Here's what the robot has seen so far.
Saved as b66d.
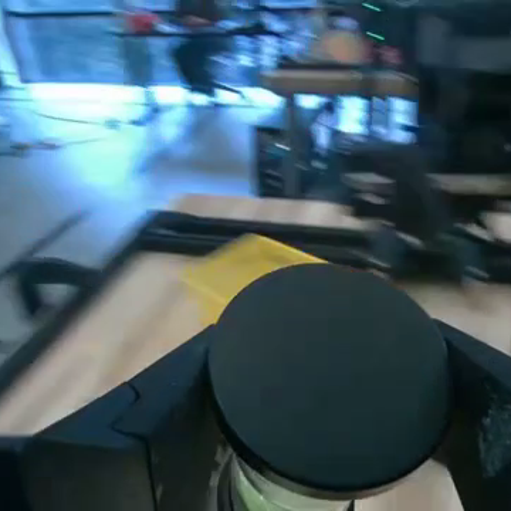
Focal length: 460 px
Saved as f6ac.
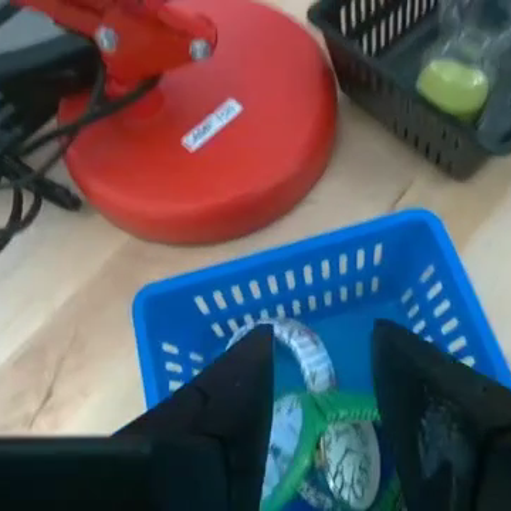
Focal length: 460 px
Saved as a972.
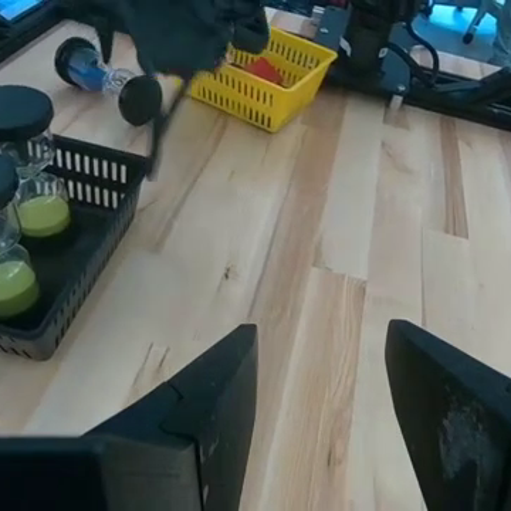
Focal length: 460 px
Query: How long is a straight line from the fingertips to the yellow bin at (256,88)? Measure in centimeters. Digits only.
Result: 37
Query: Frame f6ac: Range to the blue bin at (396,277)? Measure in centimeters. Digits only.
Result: 19
